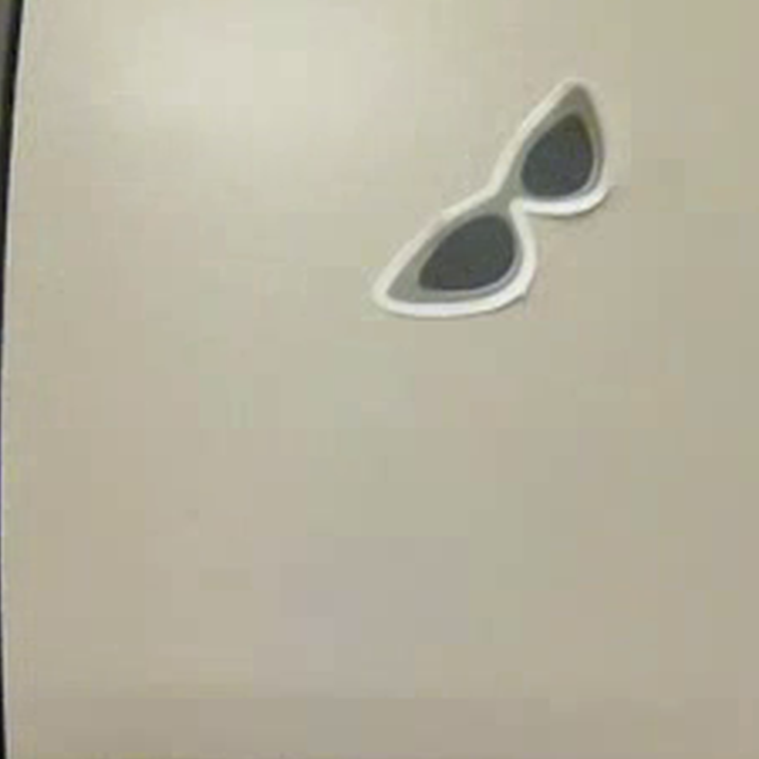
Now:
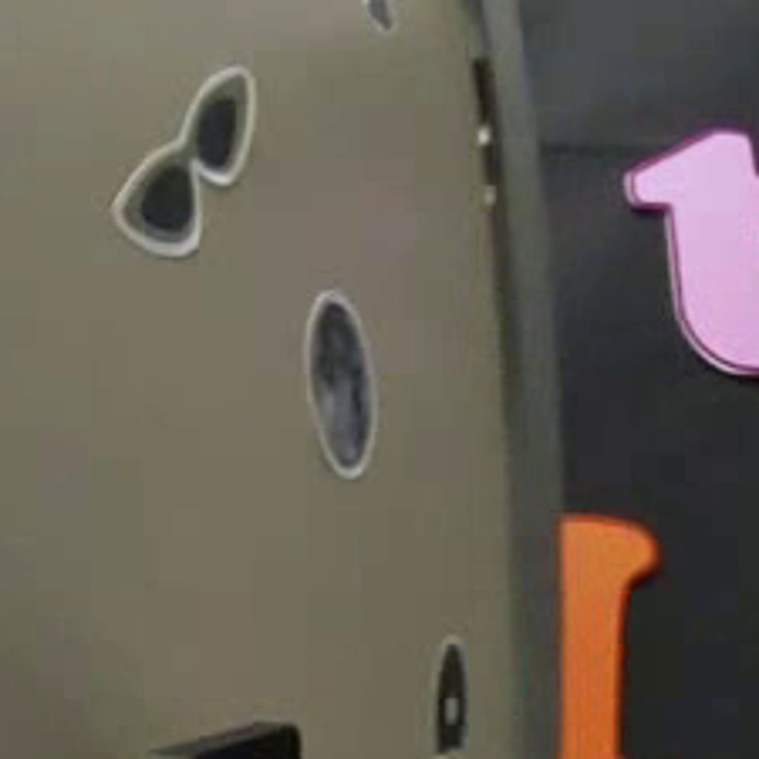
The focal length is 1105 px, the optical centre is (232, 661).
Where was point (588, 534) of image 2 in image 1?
hidden
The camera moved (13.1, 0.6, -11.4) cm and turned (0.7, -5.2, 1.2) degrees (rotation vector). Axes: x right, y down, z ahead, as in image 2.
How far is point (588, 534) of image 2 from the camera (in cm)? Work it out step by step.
In image 1: hidden, so can't triangulate
Estimated depth ≈ 88.9 cm
